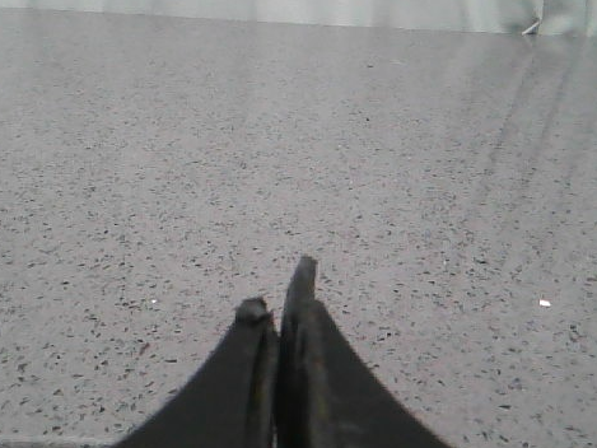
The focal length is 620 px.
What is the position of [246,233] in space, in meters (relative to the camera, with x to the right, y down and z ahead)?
(-0.025, 0.005, 0.300)

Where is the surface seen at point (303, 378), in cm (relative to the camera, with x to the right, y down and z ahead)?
(0.1, 2.2, 8.9)

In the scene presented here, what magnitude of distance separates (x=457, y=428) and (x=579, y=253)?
0.140 m

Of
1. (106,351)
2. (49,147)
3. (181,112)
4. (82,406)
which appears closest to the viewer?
(82,406)

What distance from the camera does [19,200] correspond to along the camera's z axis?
0.317 meters

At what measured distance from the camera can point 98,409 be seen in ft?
0.651

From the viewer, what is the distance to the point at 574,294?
0.887ft

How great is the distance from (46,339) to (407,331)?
133 mm

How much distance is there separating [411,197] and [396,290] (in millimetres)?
92

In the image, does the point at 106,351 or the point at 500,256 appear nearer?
the point at 106,351

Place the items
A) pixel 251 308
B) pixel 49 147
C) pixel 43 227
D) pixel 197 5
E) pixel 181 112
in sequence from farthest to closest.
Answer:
pixel 197 5 → pixel 181 112 → pixel 49 147 → pixel 43 227 → pixel 251 308

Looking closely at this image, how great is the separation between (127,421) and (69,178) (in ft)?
0.611

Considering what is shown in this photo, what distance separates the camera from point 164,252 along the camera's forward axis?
28.0 cm

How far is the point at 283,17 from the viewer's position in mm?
747

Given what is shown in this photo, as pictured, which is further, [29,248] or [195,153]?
[195,153]

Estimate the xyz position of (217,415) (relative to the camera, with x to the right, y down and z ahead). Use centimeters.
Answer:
(-0.9, 2.2, 7.3)

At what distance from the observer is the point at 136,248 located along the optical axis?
282 millimetres

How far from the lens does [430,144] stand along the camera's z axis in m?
0.417

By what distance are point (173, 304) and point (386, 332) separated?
0.274 feet

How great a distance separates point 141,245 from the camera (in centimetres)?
28.5

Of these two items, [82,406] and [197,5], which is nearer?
[82,406]

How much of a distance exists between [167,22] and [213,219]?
477 millimetres

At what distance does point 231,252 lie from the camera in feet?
0.929
